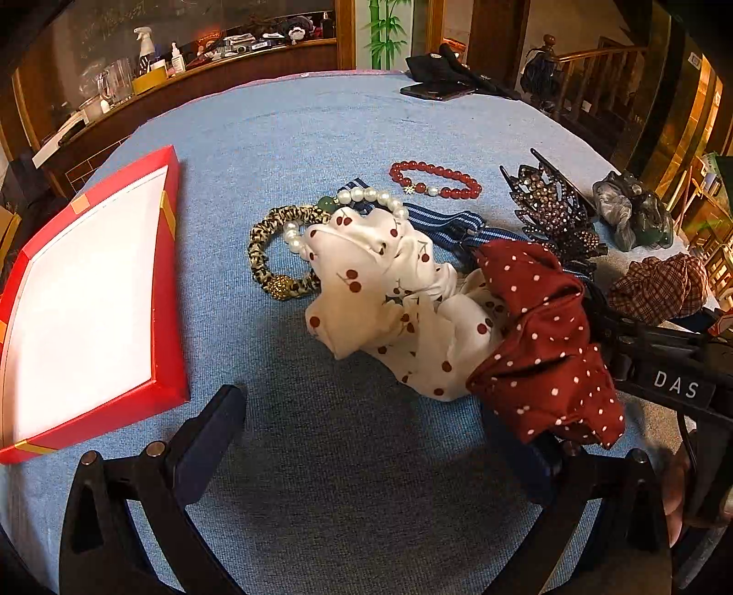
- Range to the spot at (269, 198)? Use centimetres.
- 18.7 centimetres.
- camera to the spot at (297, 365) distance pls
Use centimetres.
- 11.9 centimetres.
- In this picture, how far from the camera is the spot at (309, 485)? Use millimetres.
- 91 millimetres.
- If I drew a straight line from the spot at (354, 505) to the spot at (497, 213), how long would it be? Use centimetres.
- 19.7 centimetres.
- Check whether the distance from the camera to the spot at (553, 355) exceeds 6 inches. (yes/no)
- No.
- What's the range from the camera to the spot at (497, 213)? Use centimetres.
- 18.0 centimetres.
